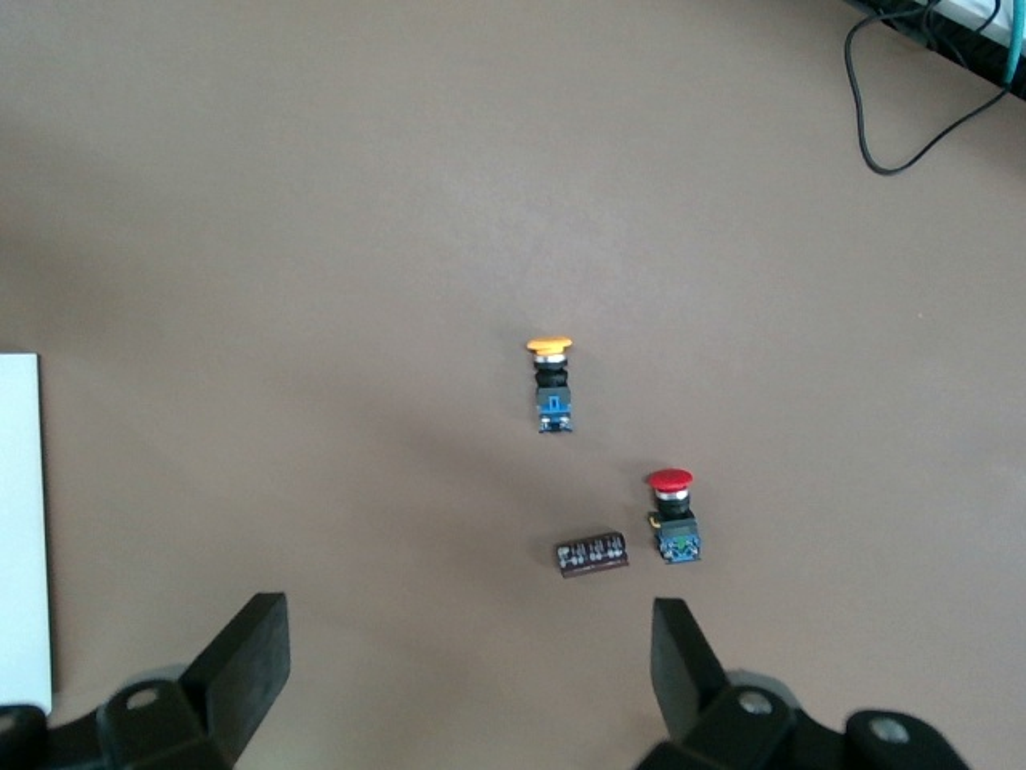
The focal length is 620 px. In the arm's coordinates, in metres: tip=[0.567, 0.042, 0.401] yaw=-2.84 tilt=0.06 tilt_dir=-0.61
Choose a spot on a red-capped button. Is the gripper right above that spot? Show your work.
Red-capped button: at (670, 480)
Going straight down, the gripper lands at: (516, 421)
Gap right in the image: about 0.136 m
Gap up in the image: about -0.051 m
Image right, in the arm's axes = (cos(yaw), sin(yaw)) = (cos(-2.84), sin(-2.84)) = (-0.955, -0.297)
Image up, in the arm's axes = (-sin(yaw), cos(yaw)) = (0.297, -0.955)
Move = gap right * image right + gap up * image up = 0.136 * (-0.955, -0.297) + (-0.051) * (0.297, -0.955) = (-0.145, 0.008) m
New position = tip + move = (0.567, 0.042) + (-0.145, 0.008) = (0.422, 0.050) m
Length of the move = sqrt((-0.145)^2 + 0.008^2) = 0.145 m
Lined up (within 0.02 m)? 0.145 >= 0.02, so no
